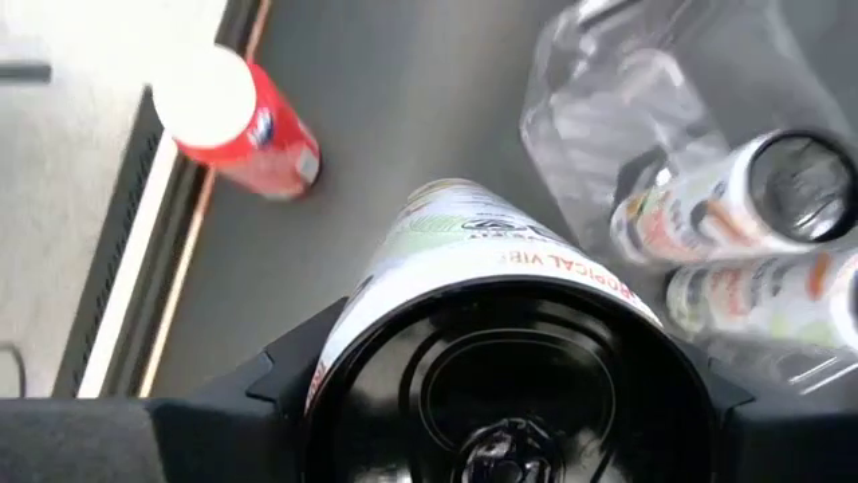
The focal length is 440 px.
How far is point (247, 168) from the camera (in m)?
0.259
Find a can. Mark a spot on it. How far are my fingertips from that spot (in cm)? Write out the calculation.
Where the fingertips would meet: pixel (473, 322), depth ~ 11.0 cm
Can: pixel (233, 125), depth ~ 23.2 cm
Forward = object depth - fingertip depth = 23.2 - 11.0 = 12.2 cm
Right of the fingertips ~ -11.7 cm
Down from the fingertips ~ -8.4 cm
Total distance = sqrt(forward**2 + right**2 + down**2) = sqrt(12.2**2 + (-11.7)**2 + (-8.4)**2) = 18.9 cm
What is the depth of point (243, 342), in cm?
34.3
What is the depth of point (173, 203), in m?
0.347
